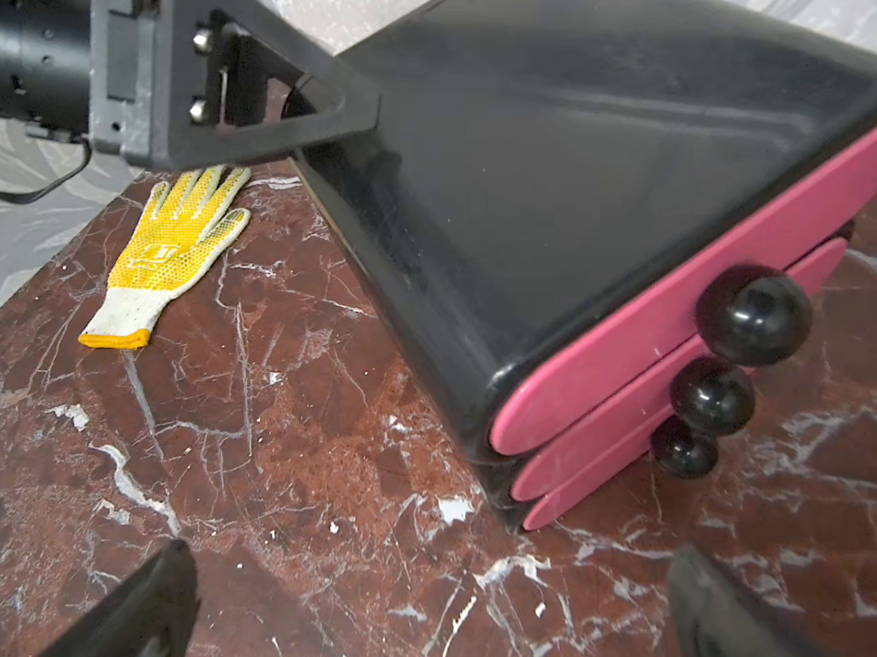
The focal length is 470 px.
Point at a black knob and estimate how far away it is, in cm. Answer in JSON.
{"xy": [752, 314], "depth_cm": 14.1}
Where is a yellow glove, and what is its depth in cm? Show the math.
Location: (179, 241)
Edge pixels: (83, 344), (223, 178)
Apparent size = √((223 − 83)² + (344 − 178)²) = 217 px
Physical size ≈ 21.3 cm
Depth = focal length × physical size / apparent size = 470 × 21.3 / 217 = 46.1 cm
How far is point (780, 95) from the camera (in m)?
0.164
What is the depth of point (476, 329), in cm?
14.1
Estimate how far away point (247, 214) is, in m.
0.487
